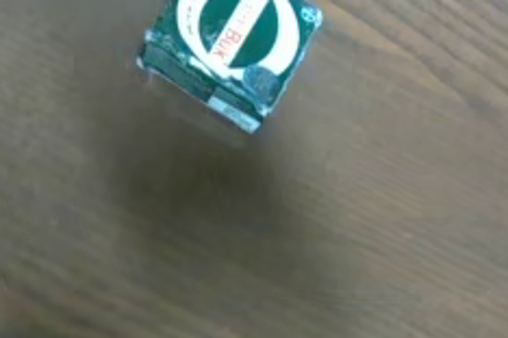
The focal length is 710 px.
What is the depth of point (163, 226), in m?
0.301
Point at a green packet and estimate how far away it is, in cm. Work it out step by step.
Pixel: (229, 35)
Edges: (172, 0), (291, 76)
Size in pixels = sqrt((291 - 172)^2 + (76 - 0)^2) = 141 px
Actual size: about 6.1 cm
Depth = focal length * actual size / size in pixels = 710 * 6.1 / 141 = 30.7 cm
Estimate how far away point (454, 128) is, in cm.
36.0
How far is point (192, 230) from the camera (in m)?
0.304
